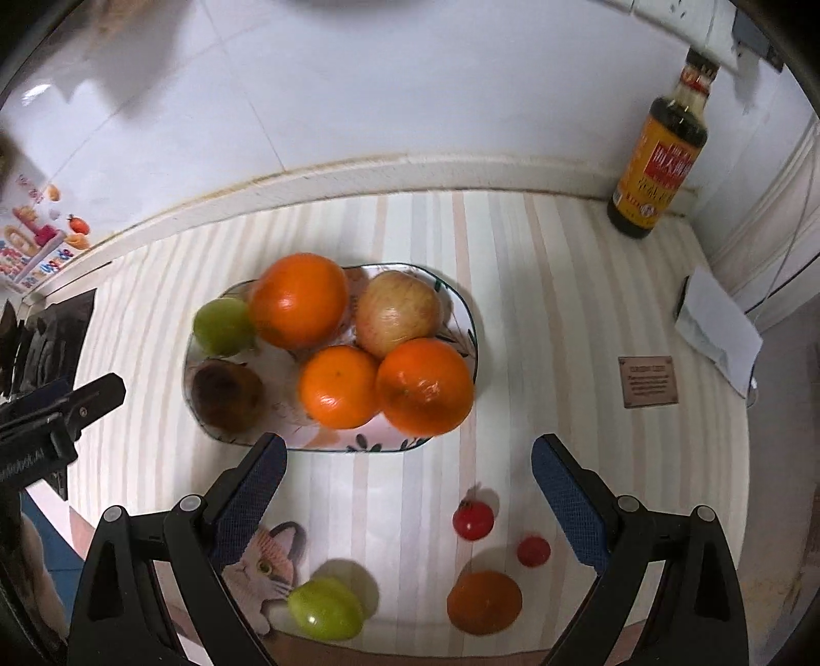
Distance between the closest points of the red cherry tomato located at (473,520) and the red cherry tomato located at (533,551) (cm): 3
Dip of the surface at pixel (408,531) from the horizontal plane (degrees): 0
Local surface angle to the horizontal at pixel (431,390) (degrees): 16
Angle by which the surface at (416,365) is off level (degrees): 13
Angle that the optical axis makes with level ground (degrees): 67
